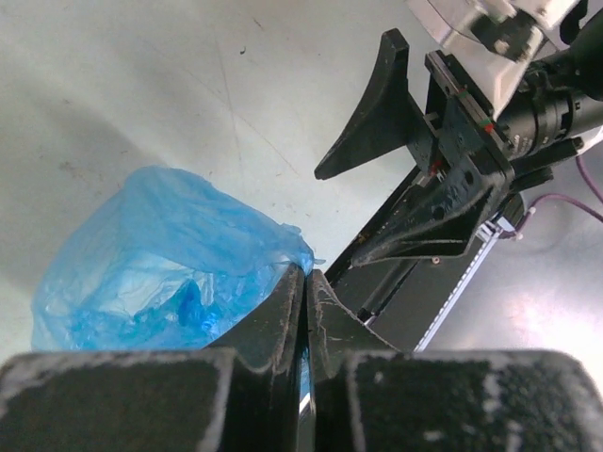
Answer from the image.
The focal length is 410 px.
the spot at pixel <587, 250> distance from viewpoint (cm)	57.0
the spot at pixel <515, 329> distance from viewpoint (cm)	50.6
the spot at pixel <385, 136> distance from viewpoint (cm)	31.1
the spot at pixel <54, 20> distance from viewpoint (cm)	43.5
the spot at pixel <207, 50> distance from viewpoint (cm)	47.7
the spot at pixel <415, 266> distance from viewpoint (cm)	48.4
